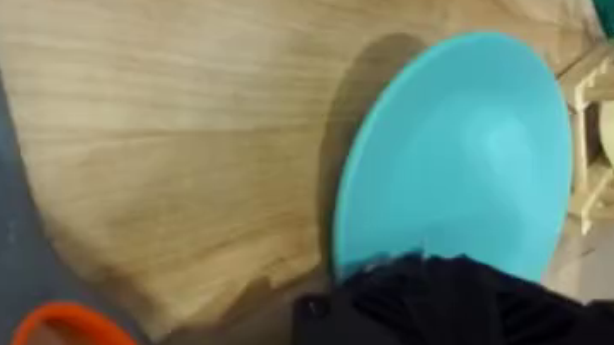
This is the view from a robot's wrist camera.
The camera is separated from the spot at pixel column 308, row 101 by 18.0 cm.
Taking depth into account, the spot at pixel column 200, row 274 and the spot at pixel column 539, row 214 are 14.7 cm apart.
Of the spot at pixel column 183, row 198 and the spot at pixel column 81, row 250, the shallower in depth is the spot at pixel column 81, row 250.
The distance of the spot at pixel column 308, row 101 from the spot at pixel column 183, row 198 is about 5.4 cm.
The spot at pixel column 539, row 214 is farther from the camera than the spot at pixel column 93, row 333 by 12.6 cm.
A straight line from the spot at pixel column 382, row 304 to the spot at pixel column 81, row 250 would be 7.9 cm long.
